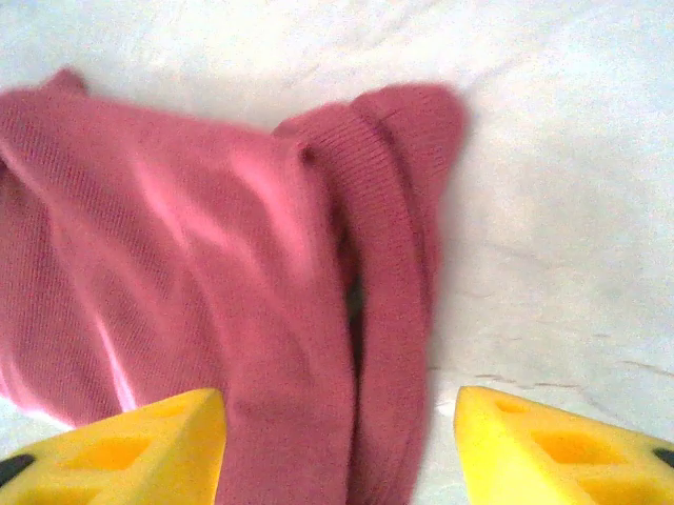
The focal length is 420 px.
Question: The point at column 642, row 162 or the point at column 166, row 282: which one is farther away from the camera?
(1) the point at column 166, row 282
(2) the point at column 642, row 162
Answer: 1

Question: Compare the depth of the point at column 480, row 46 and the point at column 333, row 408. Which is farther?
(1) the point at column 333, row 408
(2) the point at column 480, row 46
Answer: 1

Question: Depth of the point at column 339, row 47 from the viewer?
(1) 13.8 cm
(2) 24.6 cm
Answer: 1

